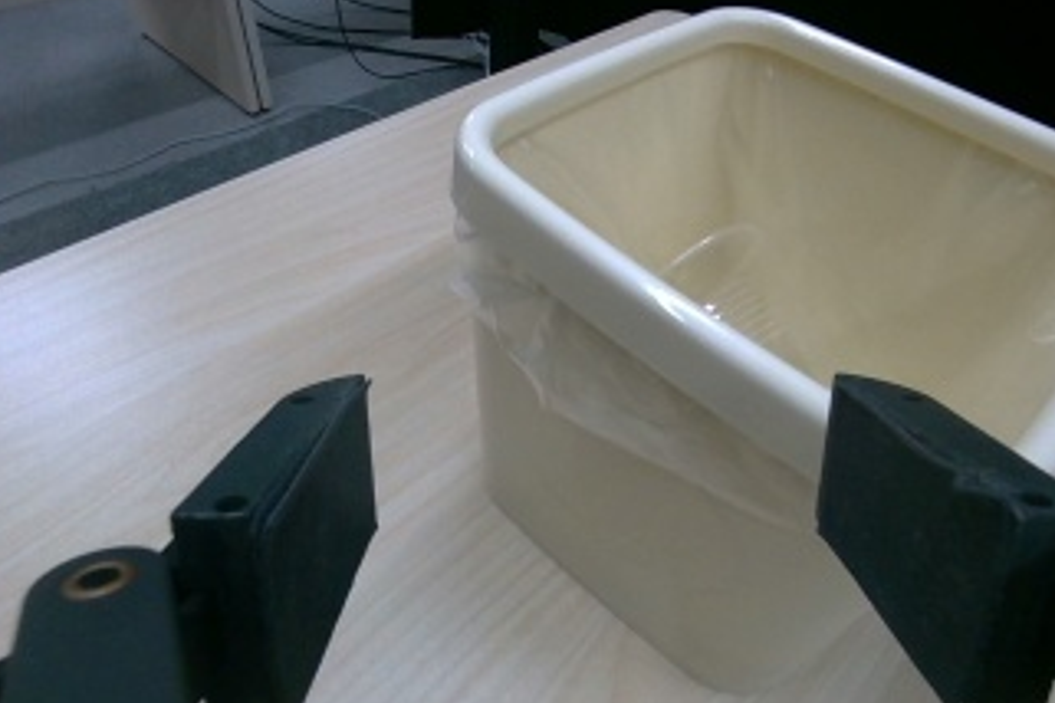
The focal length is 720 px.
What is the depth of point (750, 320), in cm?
32.4
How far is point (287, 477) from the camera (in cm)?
7.4
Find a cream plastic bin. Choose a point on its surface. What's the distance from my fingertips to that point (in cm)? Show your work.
Where the fingertips would meet: at (606, 422), depth ≈ 11.4 cm
Cream plastic bin: at (764, 218), depth ≈ 29.5 cm
Ahead = object depth − fingertip depth = 29.5 − 11.4 = 18.1 cm
Right of the fingertips ≈ 8.1 cm
Down from the fingertips ≈ -7.2 cm
Total distance = √(ahead² + right² + down²) = √(18.1² + 8.1² + (-7.2)²) = 21.1 cm
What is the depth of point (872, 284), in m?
0.278
